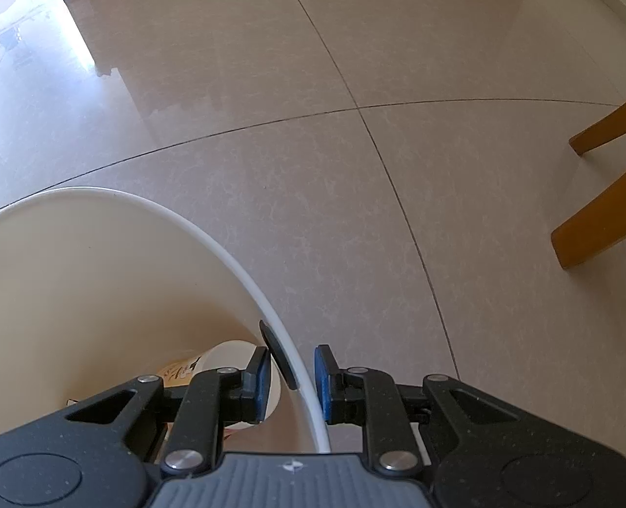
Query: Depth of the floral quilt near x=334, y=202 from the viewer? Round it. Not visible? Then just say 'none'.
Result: none
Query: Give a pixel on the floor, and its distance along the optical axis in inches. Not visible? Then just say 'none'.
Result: x=353, y=180, 18 in
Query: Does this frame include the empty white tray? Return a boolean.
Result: False
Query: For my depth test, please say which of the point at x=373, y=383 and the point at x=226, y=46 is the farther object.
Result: The point at x=226, y=46.
